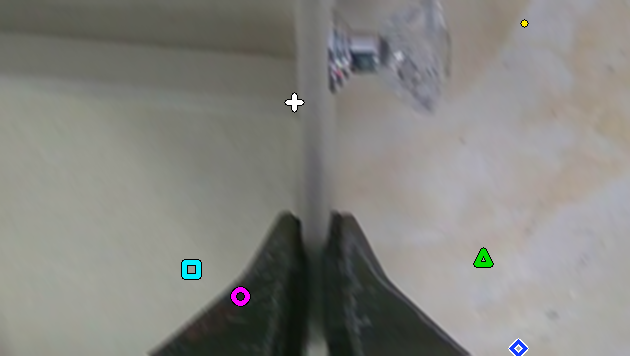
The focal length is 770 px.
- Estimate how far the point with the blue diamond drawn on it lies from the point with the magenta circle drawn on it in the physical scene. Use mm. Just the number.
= 124
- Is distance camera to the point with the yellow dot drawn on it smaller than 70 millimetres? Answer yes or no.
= No.
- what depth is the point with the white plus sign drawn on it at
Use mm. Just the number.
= 132
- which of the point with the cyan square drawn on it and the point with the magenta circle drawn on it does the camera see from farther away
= point with the cyan square drawn on it
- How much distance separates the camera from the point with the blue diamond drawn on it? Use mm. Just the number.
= 204
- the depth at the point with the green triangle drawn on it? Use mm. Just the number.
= 187
